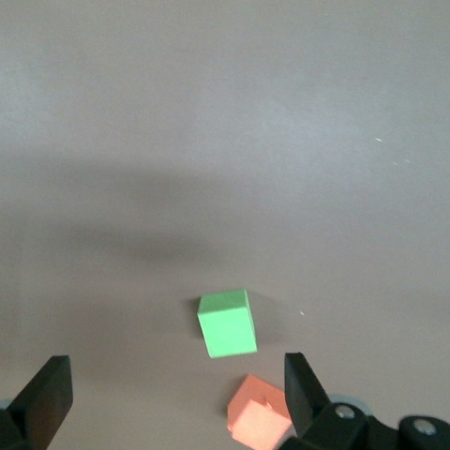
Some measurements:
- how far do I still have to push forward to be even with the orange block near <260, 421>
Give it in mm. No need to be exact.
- Still 271 mm.
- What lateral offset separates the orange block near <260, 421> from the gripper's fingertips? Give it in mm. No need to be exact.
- I'd say 86 mm to the right.
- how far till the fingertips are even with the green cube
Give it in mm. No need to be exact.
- I'd say 263 mm.
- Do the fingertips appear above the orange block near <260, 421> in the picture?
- Yes.
